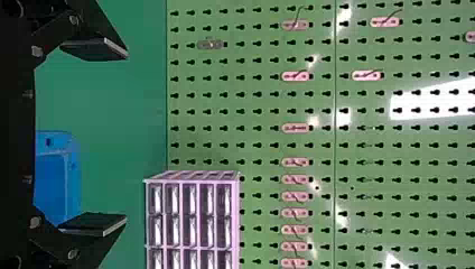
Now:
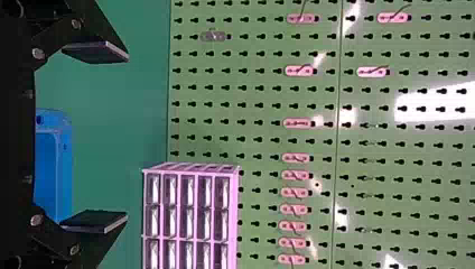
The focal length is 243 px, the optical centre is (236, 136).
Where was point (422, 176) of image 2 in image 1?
[420, 176]
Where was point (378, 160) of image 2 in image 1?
[376, 162]
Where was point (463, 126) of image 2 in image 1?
[457, 125]
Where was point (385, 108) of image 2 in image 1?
[381, 110]
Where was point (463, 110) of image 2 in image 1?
[456, 110]
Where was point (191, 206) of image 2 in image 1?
[193, 215]
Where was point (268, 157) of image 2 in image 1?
[268, 162]
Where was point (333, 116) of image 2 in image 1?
[330, 119]
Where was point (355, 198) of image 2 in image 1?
[355, 200]
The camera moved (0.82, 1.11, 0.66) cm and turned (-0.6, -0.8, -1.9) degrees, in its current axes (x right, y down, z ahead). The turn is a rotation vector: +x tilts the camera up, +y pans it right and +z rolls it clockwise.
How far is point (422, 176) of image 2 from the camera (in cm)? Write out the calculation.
In image 1: (420, 176)
Lens distortion: small
With the camera's turn undone = (420, 176) rotated by (0.6, 0.8, 1.9) degrees = (424, 180)
Parallax in y = 180 − 176 = 4 px, too small to triangulate
Depth ≈ 66.7 cm
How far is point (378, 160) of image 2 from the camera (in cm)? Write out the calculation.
In image 1: (376, 162)
Lens distortion: small
With the camera's turn undone = (376, 162) rotated by (0.6, 0.8, 1.9) degrees = (379, 164)
Parallax in y = 164 − 160 = 4 px, too small to triangulate
Depth ≈ 69.4 cm
